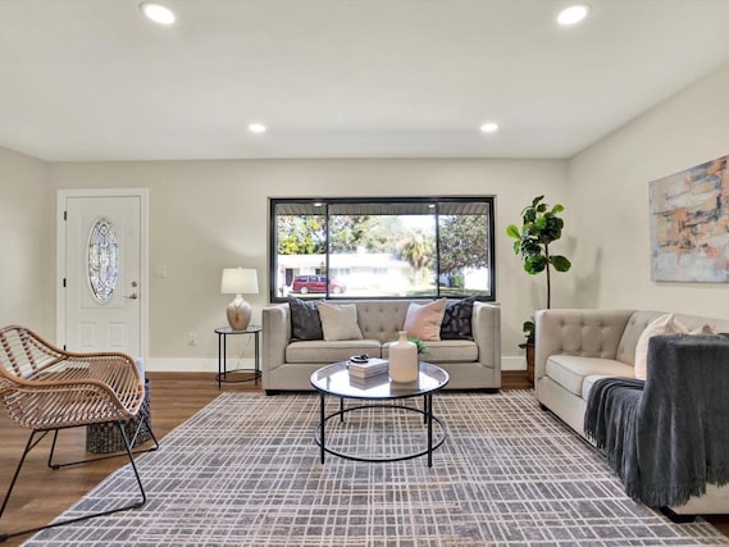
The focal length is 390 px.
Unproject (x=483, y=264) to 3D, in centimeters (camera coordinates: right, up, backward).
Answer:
(138, 10, -443)

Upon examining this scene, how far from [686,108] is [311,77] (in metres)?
2.63

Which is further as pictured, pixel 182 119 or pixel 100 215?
pixel 100 215

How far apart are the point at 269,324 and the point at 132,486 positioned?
63.6 inches

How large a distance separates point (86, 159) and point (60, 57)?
8.16 ft

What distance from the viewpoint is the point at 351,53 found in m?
2.29

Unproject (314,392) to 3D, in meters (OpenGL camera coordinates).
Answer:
(-0.45, -1.09, -3.55)

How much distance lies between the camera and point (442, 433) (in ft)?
8.48

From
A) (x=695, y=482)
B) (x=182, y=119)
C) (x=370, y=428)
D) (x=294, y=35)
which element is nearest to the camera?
(x=695, y=482)

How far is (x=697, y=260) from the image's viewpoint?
255cm

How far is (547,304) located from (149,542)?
3.70 metres

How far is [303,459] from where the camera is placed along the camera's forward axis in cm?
230

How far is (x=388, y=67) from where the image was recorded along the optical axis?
7.98ft

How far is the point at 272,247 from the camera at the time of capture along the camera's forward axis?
177 inches

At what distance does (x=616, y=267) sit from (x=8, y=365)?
586cm

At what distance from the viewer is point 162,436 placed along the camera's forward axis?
268 cm

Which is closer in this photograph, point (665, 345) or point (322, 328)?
point (665, 345)

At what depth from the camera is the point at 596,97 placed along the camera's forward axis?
282 cm

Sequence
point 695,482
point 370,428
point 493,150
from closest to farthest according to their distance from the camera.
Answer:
point 695,482
point 370,428
point 493,150

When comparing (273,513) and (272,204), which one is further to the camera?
(272,204)

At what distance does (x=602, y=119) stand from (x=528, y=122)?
62 cm

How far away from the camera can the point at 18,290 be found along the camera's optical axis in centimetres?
422

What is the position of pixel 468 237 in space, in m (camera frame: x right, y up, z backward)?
(1.21, 0.42, -4.43)
